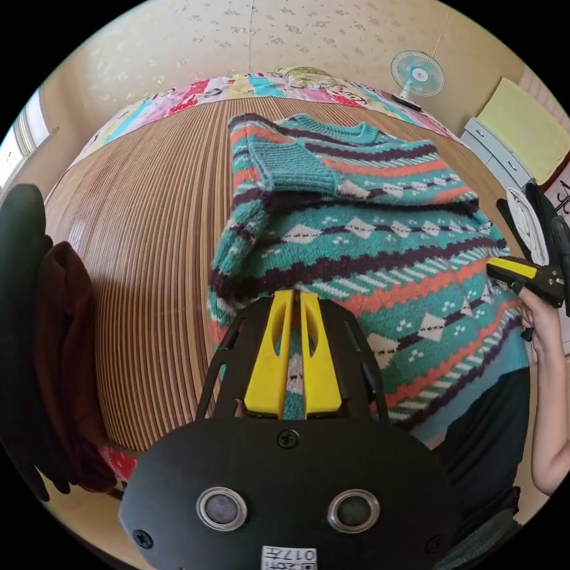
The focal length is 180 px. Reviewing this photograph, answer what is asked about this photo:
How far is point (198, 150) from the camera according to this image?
31.3 cm

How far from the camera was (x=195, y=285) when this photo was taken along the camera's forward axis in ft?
0.679

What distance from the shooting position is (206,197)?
10.16 inches

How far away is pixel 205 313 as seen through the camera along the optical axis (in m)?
0.196

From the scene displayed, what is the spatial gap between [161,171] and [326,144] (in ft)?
1.052

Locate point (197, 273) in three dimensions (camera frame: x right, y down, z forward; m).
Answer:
(-0.108, -0.014, 0.212)

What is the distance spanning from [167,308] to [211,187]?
0.203 m

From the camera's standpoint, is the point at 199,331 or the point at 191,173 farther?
the point at 191,173

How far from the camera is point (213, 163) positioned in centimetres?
29.3

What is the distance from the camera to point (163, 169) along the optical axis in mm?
285

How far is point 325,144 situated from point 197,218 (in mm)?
239

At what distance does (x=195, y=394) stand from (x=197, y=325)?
0.076 m

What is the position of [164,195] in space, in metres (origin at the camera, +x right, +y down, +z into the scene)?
(-0.209, -0.157, 0.259)

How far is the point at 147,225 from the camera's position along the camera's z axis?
233 mm

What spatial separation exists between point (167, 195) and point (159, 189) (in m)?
0.032

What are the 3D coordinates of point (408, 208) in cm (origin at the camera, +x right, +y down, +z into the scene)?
(17.6, -11.3, 21.7)

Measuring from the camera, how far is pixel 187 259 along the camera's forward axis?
0.218 m

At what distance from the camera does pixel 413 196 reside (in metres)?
0.200

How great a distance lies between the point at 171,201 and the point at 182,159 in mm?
134
